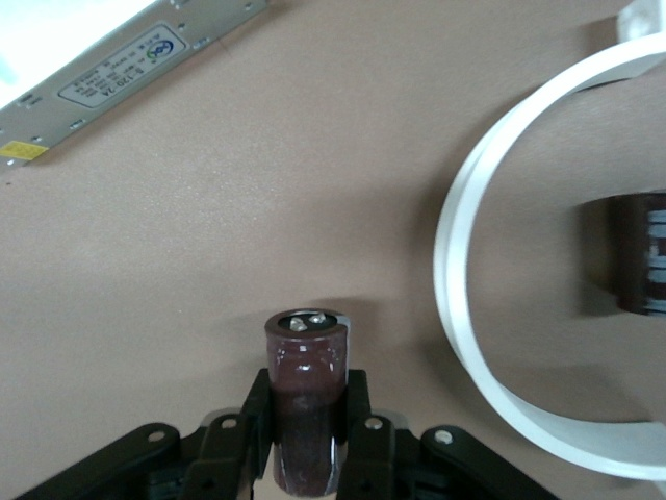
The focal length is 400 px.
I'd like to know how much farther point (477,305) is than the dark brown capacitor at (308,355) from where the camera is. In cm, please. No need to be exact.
5 centimetres.
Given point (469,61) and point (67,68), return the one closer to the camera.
Point (67,68).
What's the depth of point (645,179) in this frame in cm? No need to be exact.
17 centimetres.
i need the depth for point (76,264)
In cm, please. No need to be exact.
18 centimetres.
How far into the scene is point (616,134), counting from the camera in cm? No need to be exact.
17 centimetres.
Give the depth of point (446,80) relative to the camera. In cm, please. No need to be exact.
17 centimetres.
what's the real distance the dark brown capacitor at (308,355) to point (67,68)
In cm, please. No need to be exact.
13 centimetres.
